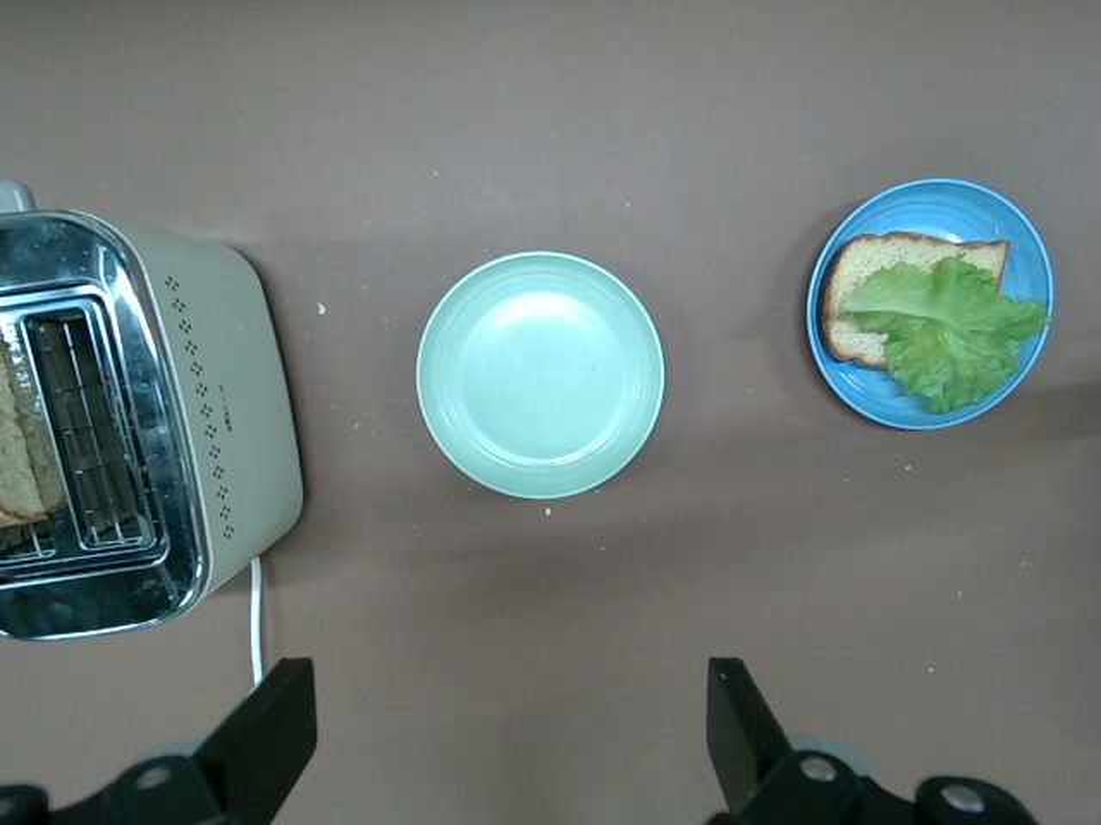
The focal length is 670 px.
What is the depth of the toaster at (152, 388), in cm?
40.5
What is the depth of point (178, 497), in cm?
38.8
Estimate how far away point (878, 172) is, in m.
0.537
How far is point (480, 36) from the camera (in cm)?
51.8
